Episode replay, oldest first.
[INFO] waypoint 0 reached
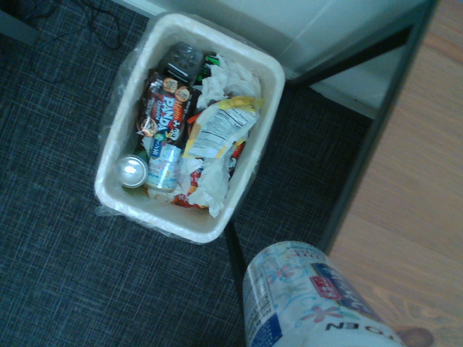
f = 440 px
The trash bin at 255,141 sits 674 millimetres from the camera.
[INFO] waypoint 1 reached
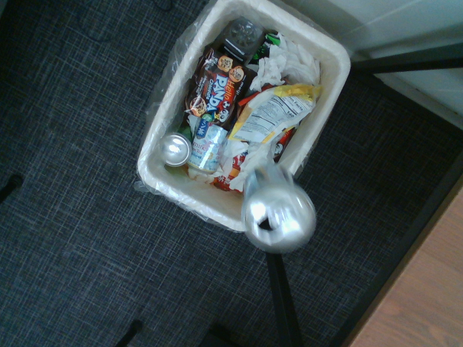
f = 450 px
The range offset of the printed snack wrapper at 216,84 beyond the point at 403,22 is 108 millimetres.
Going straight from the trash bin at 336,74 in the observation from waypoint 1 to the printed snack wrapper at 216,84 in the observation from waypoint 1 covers 172 millimetres.
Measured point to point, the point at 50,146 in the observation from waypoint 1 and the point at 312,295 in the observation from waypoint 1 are 685 millimetres apart.
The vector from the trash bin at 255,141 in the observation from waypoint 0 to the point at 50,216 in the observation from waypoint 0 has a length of 573 millimetres.
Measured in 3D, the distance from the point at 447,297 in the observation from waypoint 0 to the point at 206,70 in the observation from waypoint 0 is 488 millimetres.
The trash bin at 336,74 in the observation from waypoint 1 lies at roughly 627 millimetres from the camera.
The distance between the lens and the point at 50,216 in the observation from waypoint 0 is 1000 millimetres.
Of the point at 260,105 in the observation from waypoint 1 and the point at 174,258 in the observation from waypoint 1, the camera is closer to the point at 260,105 in the observation from waypoint 1.
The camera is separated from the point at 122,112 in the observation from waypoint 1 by 979 millimetres.
